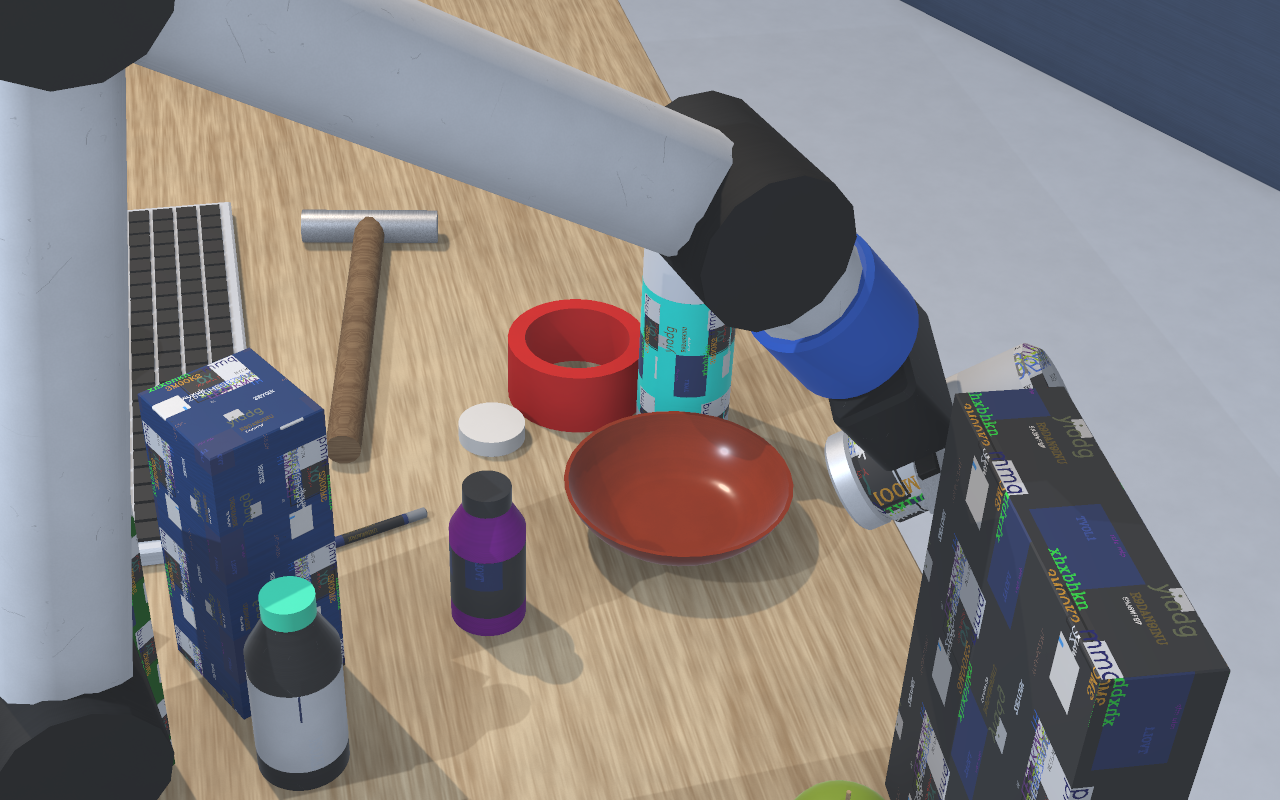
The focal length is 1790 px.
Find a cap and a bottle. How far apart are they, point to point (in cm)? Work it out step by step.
Cap: pixel (491, 429), depth ≈ 126.6 cm
Bottle: pixel (487, 557), depth ≈ 107.9 cm
Difference in the image plane ≈ 7.5 cm
Depth difference = 126.6 - 107.9 = 18.7 cm
Distance = sqrt(difference in the image plane^2 + depth difference^2) = sqrt(7.5^2 + 18.7^2) = 20.1 cm
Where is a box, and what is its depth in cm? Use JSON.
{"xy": [1047, 625], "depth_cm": 76.6}
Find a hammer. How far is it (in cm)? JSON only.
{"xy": [360, 305], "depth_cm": 136.2}
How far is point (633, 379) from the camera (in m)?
1.287
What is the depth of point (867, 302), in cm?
85.6
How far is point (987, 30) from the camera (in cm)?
348.6
